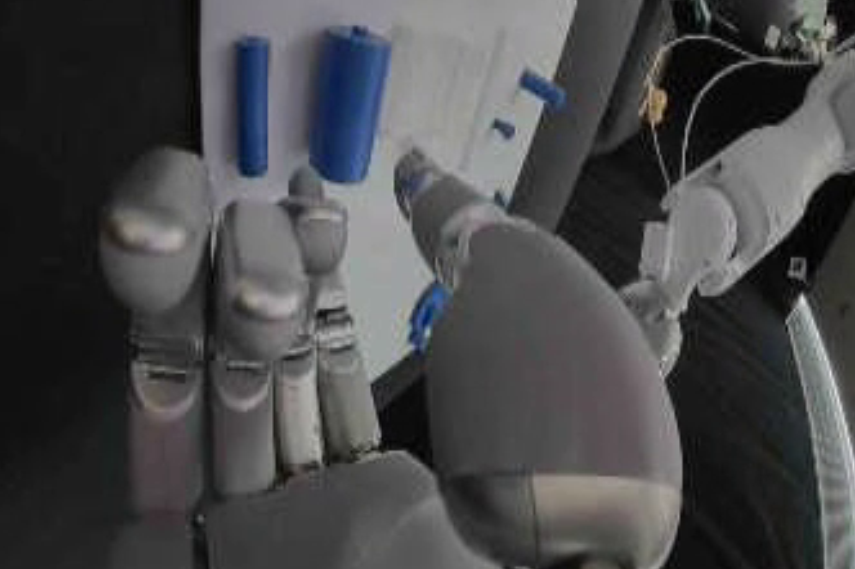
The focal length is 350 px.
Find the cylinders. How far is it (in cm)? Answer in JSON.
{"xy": [348, 101], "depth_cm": 15.1}
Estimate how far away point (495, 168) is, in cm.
35.5
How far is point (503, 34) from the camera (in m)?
0.250
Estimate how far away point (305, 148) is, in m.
0.182
